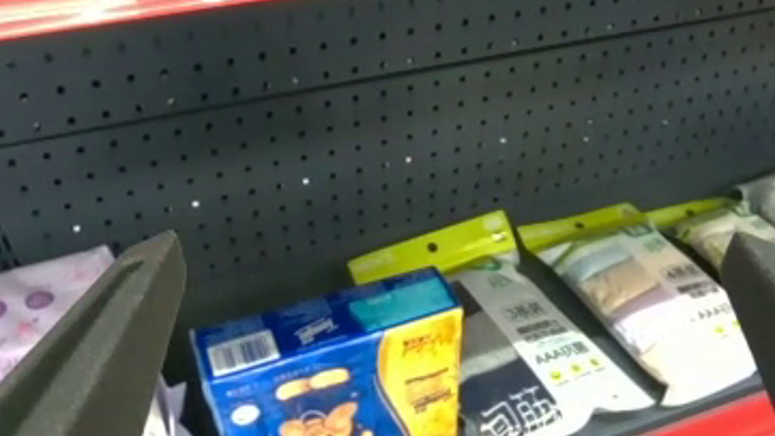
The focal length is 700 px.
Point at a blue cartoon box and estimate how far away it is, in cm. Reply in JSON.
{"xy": [327, 370], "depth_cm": 42.0}
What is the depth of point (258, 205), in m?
0.599
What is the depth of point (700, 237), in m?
0.684
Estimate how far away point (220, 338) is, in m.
0.418
